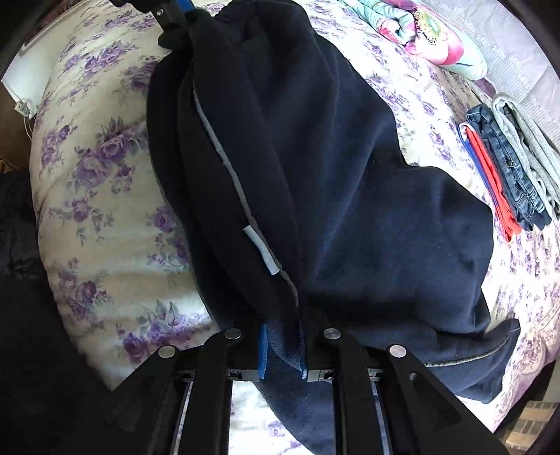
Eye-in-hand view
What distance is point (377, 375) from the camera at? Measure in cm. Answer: Approx. 6.1 centimeters.
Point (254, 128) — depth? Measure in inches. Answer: Approx. 3.5 inches.
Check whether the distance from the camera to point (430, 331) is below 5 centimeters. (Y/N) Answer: N.
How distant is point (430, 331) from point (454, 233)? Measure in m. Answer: Approx. 0.065 meters.
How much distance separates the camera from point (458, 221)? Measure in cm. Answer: Approx. 10.1 centimeters.
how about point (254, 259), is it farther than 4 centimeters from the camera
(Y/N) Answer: Y.
